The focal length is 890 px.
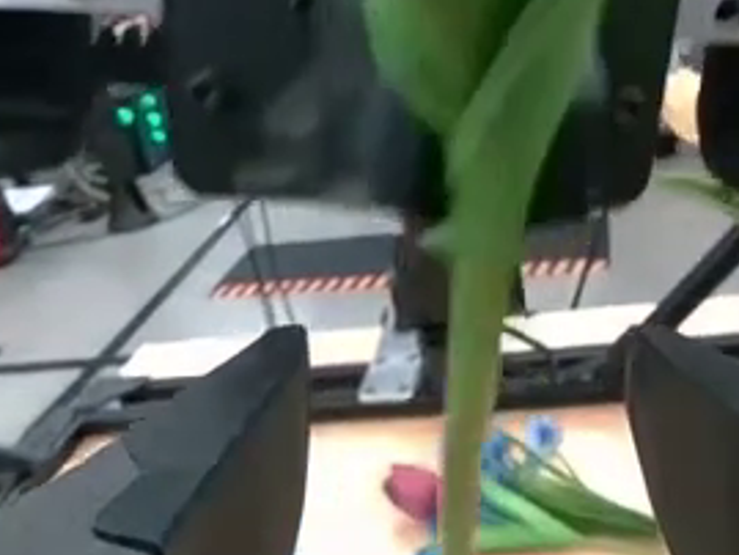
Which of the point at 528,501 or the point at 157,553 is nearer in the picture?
the point at 157,553

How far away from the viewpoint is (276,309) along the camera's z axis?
3.208 meters

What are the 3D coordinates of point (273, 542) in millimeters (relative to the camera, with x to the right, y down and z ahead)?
(-9, 25, 86)

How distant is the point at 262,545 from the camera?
0.082 m

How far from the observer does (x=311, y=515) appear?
721 millimetres

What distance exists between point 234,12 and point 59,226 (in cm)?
473.9

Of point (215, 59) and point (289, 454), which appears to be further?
point (215, 59)

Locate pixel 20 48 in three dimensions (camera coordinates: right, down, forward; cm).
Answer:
(-5.7, -3.8, 14.5)

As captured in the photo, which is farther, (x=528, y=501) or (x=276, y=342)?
(x=528, y=501)

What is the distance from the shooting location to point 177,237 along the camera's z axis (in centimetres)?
415.8

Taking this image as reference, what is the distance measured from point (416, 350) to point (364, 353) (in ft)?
0.231

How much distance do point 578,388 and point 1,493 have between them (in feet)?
1.712

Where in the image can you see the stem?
[462,501]

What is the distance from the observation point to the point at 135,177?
172.34 inches

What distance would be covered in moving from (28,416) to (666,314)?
2.514 meters

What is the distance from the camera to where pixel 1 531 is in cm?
6.2

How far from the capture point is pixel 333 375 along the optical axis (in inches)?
35.10

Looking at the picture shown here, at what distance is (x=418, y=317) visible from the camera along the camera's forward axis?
0.779m
